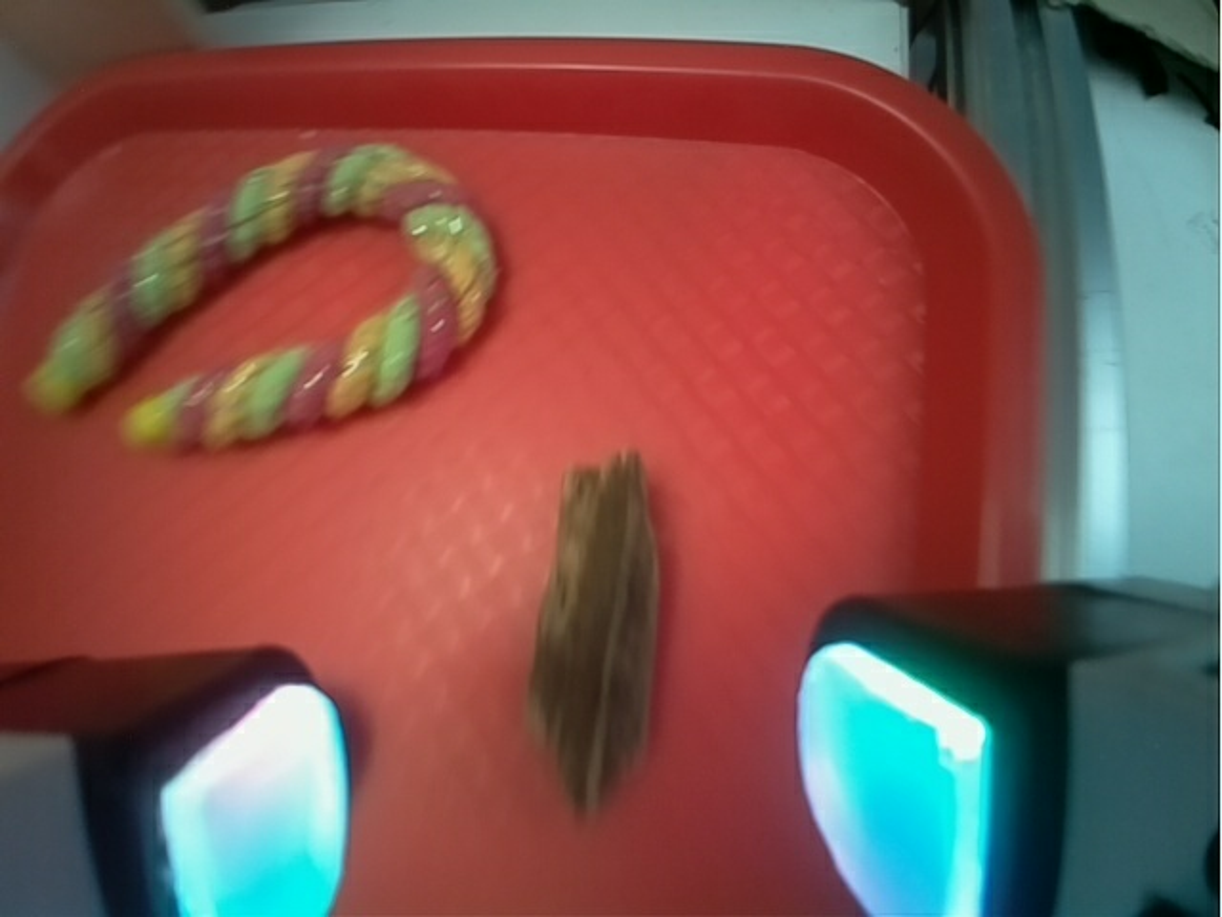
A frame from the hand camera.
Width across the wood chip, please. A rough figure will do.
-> 24mm
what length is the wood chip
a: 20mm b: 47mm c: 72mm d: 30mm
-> c
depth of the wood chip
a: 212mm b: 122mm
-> b
